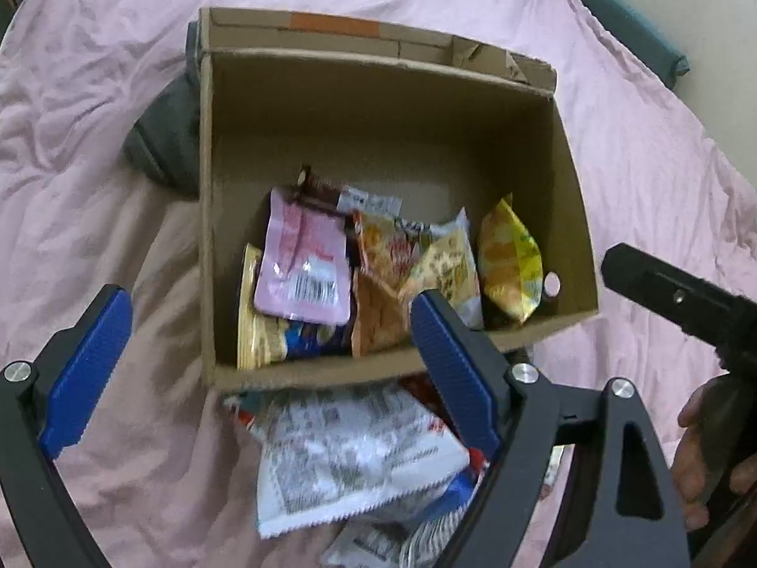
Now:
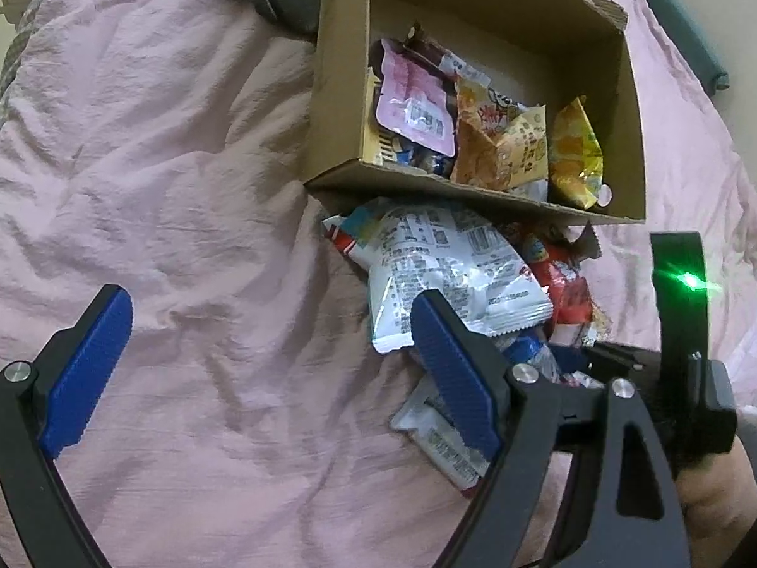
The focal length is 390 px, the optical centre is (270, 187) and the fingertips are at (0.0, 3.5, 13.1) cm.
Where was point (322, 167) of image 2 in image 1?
[209, 362]
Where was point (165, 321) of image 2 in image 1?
[96, 497]
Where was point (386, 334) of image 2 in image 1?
[271, 518]
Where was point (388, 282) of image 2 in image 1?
[270, 474]
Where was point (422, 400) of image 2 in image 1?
[350, 540]
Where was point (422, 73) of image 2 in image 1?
[316, 223]
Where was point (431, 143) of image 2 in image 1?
[320, 316]
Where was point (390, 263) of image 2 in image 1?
[271, 456]
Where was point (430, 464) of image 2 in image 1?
out of view
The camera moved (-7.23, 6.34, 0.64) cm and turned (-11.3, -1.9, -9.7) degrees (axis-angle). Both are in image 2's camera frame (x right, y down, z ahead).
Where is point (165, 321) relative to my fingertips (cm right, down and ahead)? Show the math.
In image 1: (96, 497)
Lens distortion: too large to triangulate
Depth by eye: about 19.2 cm
Right of the camera: about -5.5 cm
Down from the camera: about 7.1 cm
From the fingertips = (right, down, depth) - fingertips = (-5.5, 7.1, 19.2) - (0.0, 3.5, 13.1) = (-5.5, 3.6, 6.1) cm
Between the fingers? no
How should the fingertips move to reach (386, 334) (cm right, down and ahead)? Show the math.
In image 1: (271, 518)
Lens distortion: too large to triangulate
Depth by eye: about 16.3 cm
Right of the camera: about 5.3 cm
Down from the camera: about 6.7 cm
From the fingertips = (right, down, depth) - fingertips = (5.3, 6.7, 16.3) - (0.0, 3.5, 13.1) = (5.3, 3.2, 3.2) cm
Between the fingers? no
